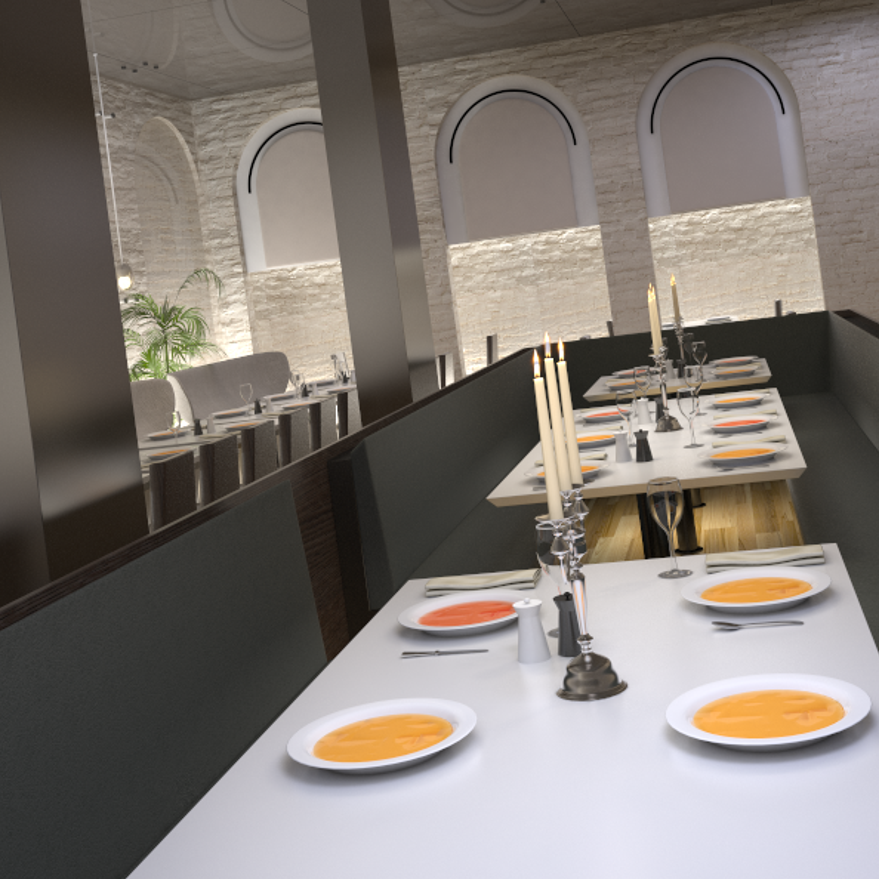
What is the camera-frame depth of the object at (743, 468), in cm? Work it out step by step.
Edge pixels: (717, 469), (769, 463)
Actual size parallel to the image plane ≈ 17.8 cm
Size in pixels = √((769 − 717)² + (469 − 463)²) = 52 px
Focal length ≈ 1310 px
Depth = focal length × actual size / size in pixels = 1310 × 17.8 / 52 = 448.4 cm
